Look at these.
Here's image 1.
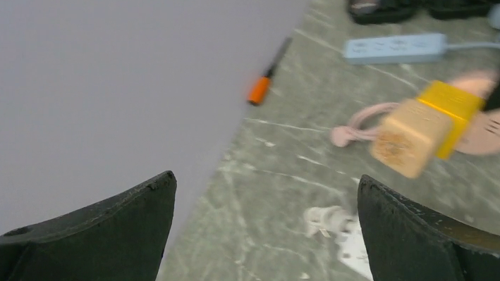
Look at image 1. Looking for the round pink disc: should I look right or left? Right
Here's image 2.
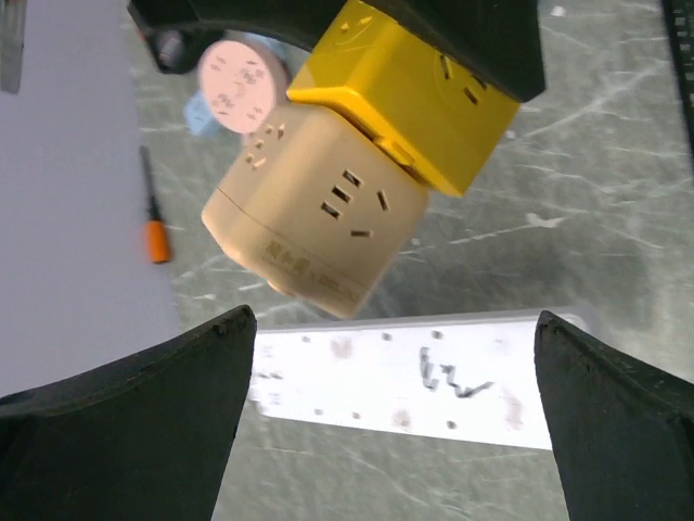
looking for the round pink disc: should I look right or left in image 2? Left
